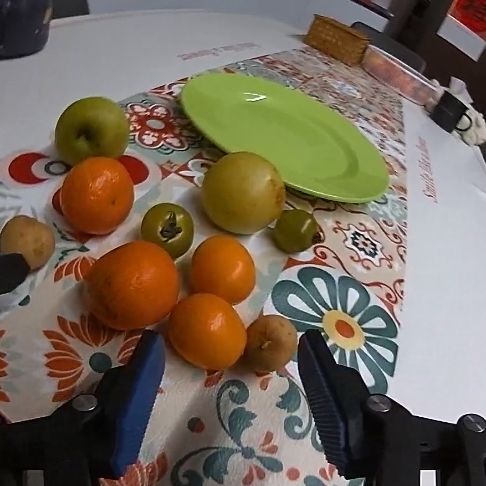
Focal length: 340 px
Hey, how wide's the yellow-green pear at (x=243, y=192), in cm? Around 4.8 centimetres across.
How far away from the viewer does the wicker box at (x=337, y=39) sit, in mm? Depth: 775 millimetres.
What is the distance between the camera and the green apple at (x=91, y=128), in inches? About 7.1 inches.
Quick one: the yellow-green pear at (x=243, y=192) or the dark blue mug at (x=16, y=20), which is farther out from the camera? The dark blue mug is deeper.
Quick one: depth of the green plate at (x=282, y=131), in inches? Depth: 12.9 inches.
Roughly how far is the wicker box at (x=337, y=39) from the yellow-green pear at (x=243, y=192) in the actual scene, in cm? I get 84.3 centimetres.
